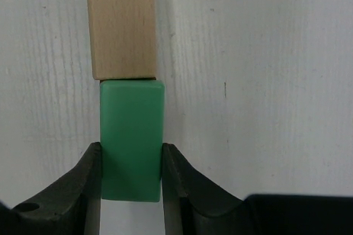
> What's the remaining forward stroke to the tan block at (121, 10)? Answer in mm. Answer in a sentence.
Ignoring sideways offset, the tan block at (121, 10) is ahead of the fingertips along the gripper's pointing direction by 34 millimetres.
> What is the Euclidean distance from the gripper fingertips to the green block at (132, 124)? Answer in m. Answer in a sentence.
From the fingertips, the distance to the green block at (132, 124) comes to 0.014 metres.
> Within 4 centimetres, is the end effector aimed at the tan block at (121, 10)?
No.
